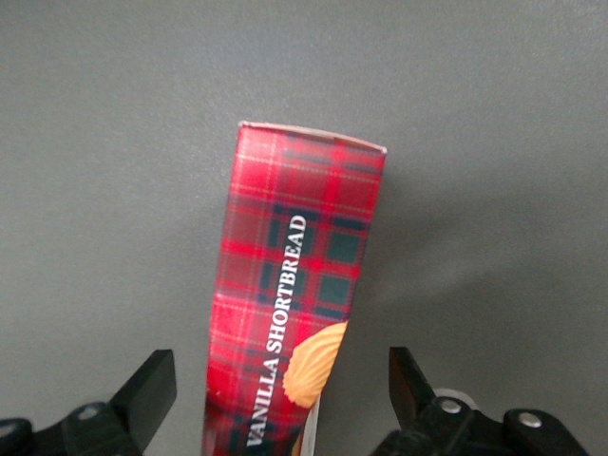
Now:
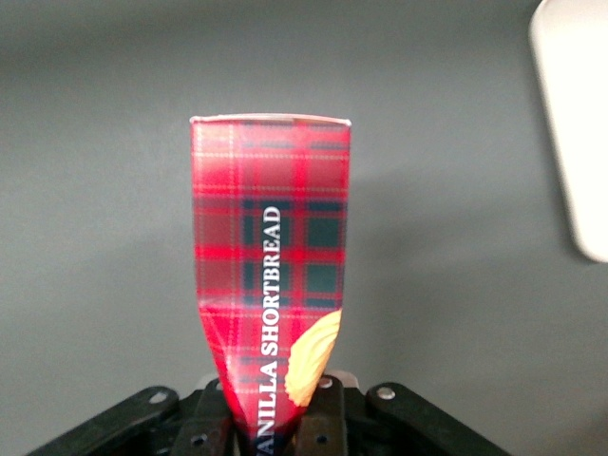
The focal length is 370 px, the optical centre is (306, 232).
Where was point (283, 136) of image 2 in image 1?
moved
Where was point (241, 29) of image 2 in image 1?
out of view
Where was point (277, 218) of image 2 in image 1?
moved
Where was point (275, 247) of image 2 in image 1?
moved
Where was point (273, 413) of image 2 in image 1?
moved
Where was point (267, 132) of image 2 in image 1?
moved
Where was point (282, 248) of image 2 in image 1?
moved
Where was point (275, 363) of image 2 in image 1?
moved
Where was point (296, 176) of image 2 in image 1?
moved
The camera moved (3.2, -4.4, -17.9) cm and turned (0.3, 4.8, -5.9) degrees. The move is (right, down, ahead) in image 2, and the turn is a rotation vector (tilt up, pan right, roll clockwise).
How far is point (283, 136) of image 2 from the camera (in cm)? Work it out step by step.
Match in image 1: it moved, so can't triangulate
Depth by eye ≈ 8.7 cm
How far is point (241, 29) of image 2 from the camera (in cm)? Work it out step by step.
Match in image 1: out of view, so can't triangulate
Depth by eye ≈ 35.0 cm
